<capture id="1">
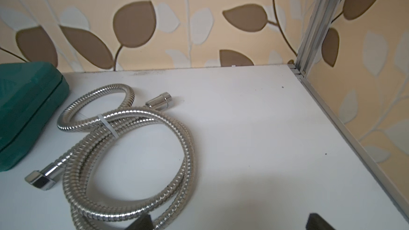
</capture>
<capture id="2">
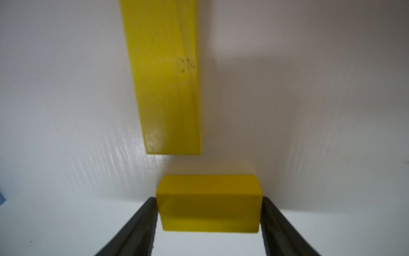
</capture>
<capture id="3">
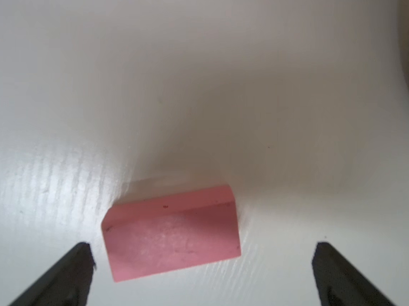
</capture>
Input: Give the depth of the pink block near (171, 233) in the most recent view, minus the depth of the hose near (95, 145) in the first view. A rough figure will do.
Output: -4 inches
